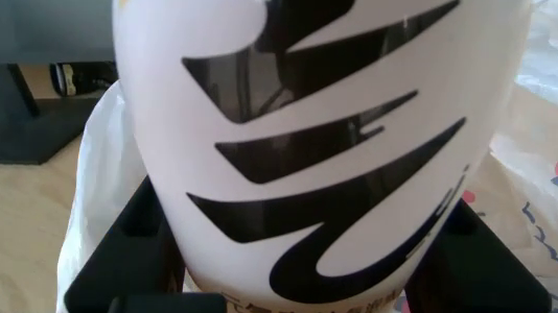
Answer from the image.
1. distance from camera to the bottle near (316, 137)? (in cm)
~5.2 cm
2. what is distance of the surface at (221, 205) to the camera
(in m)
~0.062 m
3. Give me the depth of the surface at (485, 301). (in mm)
~68 mm
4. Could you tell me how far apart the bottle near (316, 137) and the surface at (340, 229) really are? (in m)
~0.021 m
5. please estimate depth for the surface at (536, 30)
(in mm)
~203 mm
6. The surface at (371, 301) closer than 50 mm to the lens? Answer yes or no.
no
